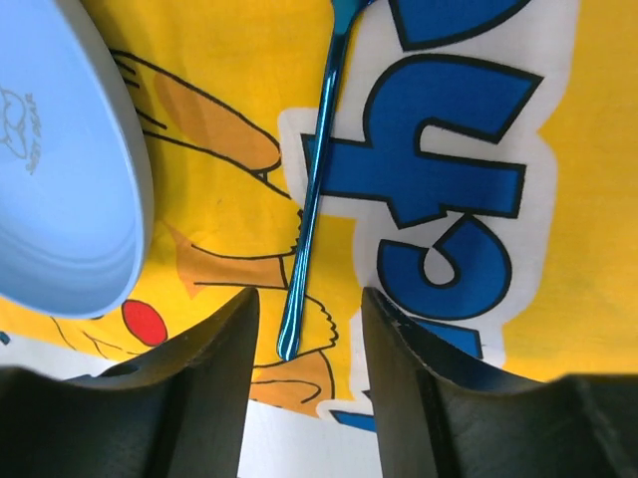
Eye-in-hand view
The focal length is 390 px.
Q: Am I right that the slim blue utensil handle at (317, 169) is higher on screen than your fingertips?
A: Yes.
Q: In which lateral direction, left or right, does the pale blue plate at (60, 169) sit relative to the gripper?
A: Looks like left.
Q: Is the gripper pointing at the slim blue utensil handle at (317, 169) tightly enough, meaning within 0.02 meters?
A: no
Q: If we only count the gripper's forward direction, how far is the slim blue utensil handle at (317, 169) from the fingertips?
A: The slim blue utensil handle at (317, 169): 2.2 centimeters.
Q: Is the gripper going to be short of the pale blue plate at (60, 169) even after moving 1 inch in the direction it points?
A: yes
